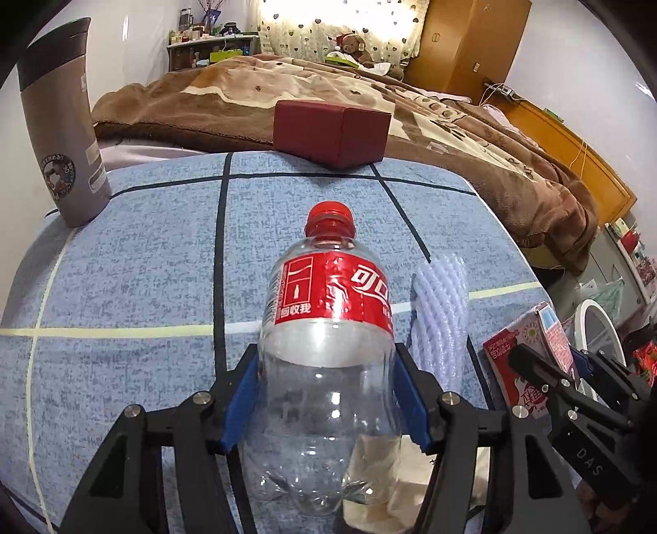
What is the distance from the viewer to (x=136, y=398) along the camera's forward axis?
0.097 m

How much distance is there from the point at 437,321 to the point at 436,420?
72mm

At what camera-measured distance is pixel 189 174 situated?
0.208m

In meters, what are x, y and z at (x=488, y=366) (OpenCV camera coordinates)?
(0.117, 0.059, 0.147)

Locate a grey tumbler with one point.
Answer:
(62, 123)

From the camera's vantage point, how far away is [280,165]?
0.771ft

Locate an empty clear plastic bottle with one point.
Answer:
(329, 341)

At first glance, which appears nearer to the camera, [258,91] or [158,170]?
[158,170]

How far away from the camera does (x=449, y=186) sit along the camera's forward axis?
0.927 feet

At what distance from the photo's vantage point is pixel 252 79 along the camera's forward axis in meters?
0.538

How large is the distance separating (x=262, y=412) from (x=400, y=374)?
0.186 feet

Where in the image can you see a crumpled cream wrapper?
(394, 489)

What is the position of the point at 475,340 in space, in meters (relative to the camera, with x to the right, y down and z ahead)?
(0.109, 0.041, 0.157)

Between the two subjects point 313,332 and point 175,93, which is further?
point 175,93

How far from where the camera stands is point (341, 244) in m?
0.120

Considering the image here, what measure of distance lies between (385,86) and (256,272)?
51.01 inches

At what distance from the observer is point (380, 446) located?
0.255 feet

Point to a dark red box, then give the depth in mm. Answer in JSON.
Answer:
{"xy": [333, 134], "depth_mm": 208}

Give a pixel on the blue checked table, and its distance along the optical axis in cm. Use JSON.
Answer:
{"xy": [136, 263], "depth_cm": 14.4}

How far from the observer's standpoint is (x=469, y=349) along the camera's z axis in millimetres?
152

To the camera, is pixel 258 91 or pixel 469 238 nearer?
pixel 469 238

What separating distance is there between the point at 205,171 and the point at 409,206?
0.678 ft
